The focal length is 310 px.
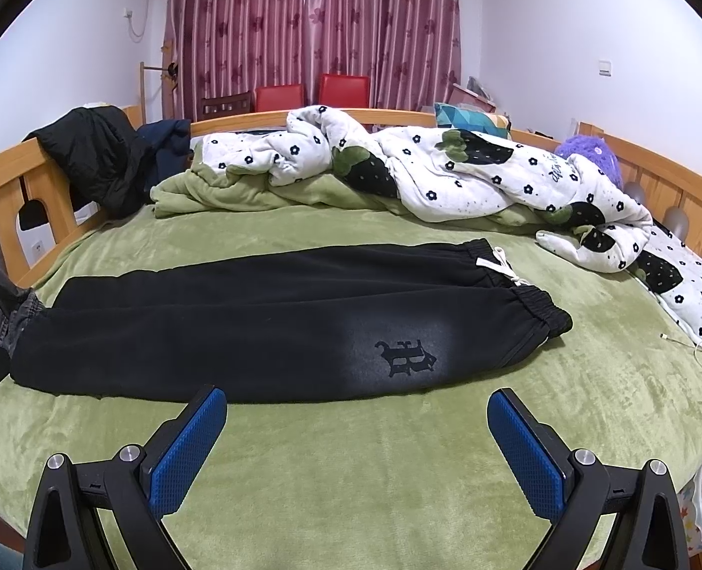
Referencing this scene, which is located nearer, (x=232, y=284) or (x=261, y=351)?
(x=261, y=351)

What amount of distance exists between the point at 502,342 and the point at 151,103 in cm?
287.1

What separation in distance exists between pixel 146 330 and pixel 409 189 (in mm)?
637

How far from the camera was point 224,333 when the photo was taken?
0.383 metres

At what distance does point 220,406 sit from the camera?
10.3 cm

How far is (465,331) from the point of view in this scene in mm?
388

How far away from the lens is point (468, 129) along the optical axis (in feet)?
2.975

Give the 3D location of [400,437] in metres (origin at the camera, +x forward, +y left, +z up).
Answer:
(0.287, -0.051, -0.156)

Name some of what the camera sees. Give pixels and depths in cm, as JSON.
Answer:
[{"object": "rumpled white flowered quilt", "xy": [452, 181], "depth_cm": 71.8}, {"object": "white drawstring", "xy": [497, 267], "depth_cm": 49.1}, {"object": "dark logo", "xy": [404, 357], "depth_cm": 36.2}]

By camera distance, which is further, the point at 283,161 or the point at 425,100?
the point at 425,100

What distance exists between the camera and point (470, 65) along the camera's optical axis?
1.932 m

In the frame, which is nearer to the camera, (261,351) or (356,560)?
(356,560)

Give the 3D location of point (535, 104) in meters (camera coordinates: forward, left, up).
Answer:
(1.394, -1.106, 1.118)

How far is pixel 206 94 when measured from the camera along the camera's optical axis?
6.102ft

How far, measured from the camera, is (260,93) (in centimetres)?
186.2

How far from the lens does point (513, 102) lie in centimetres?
161.2

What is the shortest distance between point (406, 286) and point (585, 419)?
0.332 meters

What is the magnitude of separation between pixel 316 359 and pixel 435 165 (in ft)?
2.035
